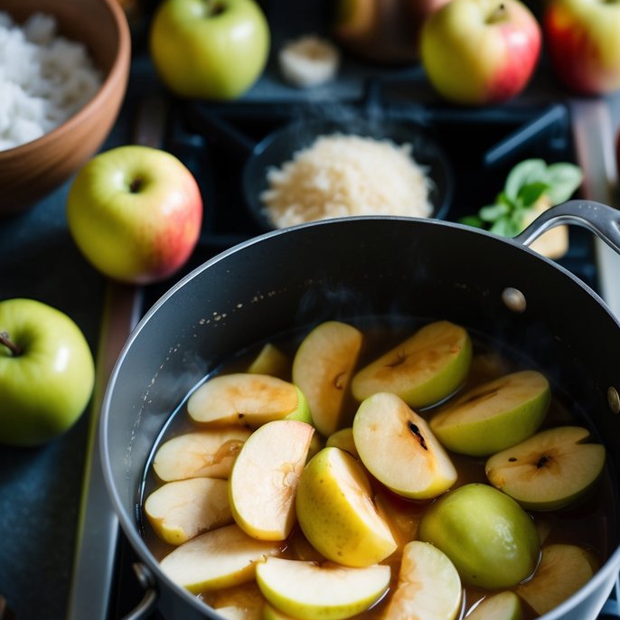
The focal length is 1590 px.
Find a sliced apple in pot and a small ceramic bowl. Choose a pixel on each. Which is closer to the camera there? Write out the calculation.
Sliced apple in pot: pixel (321, 587), depth ≈ 67.8 cm
Small ceramic bowl: pixel (348, 125), depth ≈ 92.5 cm
Depths: 67.8 < 92.5
Closer: sliced apple in pot
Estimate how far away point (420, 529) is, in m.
0.710
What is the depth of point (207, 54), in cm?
91.0
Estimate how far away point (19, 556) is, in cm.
77.5
